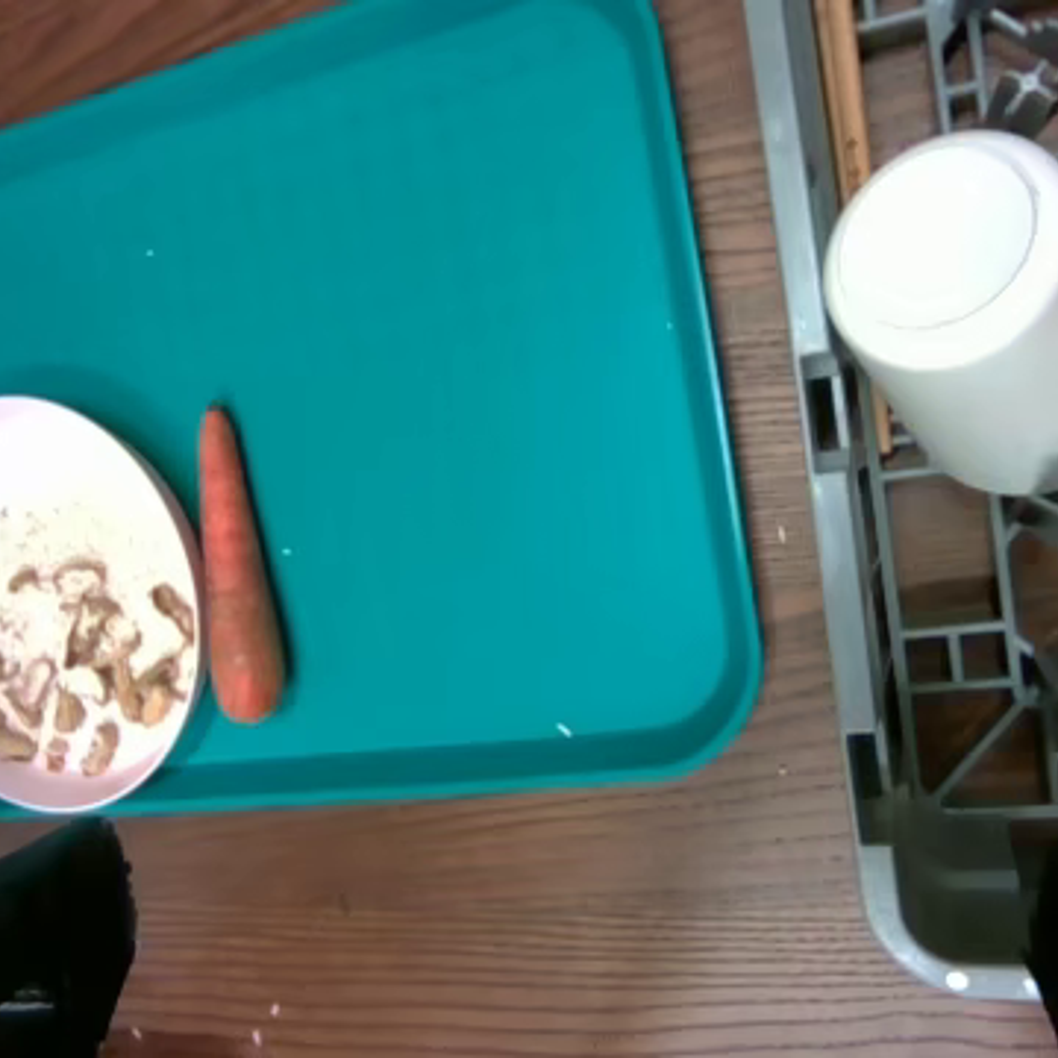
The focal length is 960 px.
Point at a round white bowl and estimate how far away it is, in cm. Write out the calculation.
Position in the image: (16, 442)
Edge pixels: (39, 401), (39, 809)
Size in the image = 809 - 401 = 408 px
Actual size ~ 18.6 cm
Depth = focal length * actual size / size in the image = 960 * 18.6 / 408 = 43.8 cm
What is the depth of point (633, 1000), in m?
0.375
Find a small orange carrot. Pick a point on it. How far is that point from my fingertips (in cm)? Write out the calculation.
Where the fingertips would meet: at (577, 874), depth ~ 9.5 cm
Small orange carrot: at (245, 627), depth ~ 38.3 cm
Forward = object depth - fingertip depth = 38.3 - 9.5 = 28.8 cm
Right of the fingertips ~ -13.4 cm
Down from the fingertips ~ 0.7 cm
Straight-line distance = sqrt(forward**2 + right**2 + down**2) = sqrt(28.8**2 + (-13.4)**2 + 0.7**2) = 31.8 cm
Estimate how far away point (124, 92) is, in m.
0.387
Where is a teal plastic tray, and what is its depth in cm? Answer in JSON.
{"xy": [342, 233], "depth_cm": 37.8}
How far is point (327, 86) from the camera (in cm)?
37.4
